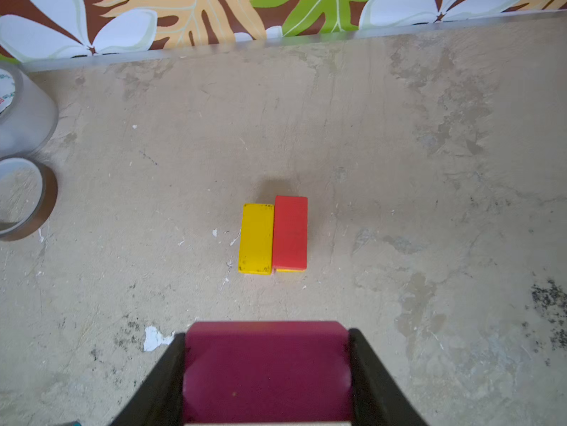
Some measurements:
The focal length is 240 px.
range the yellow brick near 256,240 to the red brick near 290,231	3.0 cm
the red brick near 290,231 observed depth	21.0 cm
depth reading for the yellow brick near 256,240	20.6 cm
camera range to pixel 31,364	20.9 cm
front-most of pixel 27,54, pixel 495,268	pixel 495,268
